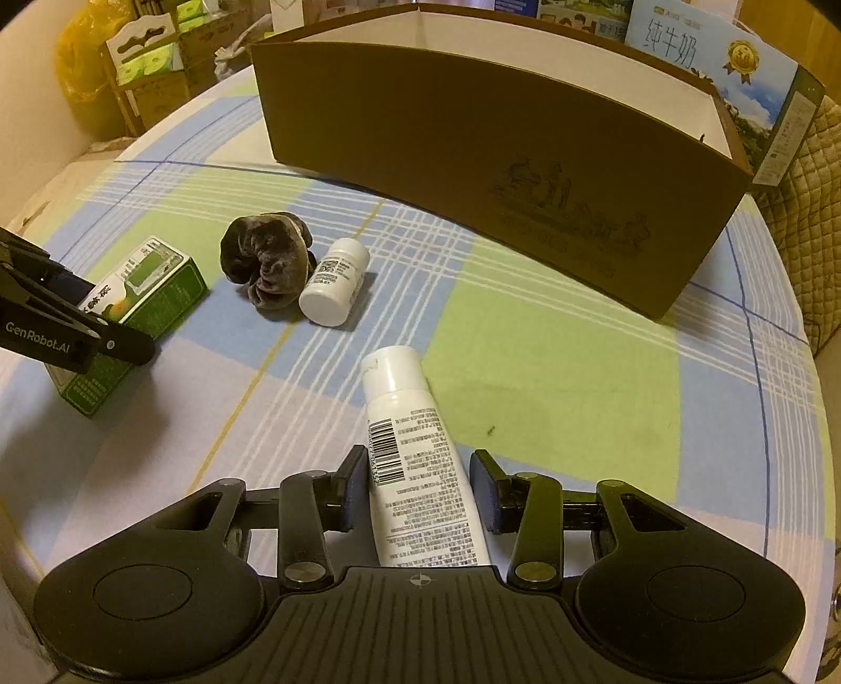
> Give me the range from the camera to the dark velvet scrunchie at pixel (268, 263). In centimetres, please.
18.8 cm
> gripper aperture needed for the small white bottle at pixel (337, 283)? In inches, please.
1.1 in
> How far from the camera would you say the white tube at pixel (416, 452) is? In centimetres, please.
13.3 cm
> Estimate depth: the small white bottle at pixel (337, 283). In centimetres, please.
19.5 cm
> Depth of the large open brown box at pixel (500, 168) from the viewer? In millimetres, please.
204 mm
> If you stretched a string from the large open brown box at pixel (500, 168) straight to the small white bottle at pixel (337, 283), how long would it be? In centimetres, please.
11.4 cm
